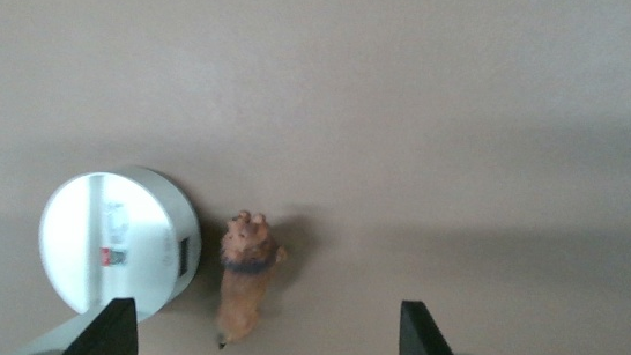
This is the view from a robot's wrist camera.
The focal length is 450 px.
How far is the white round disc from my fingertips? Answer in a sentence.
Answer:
The gap between the jaw tips and the white round disc is about 21.9 cm.
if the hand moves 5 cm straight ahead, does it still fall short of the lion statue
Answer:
Yes
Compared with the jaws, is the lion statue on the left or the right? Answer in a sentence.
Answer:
Relative to my fingers, the lion statue is on my left.
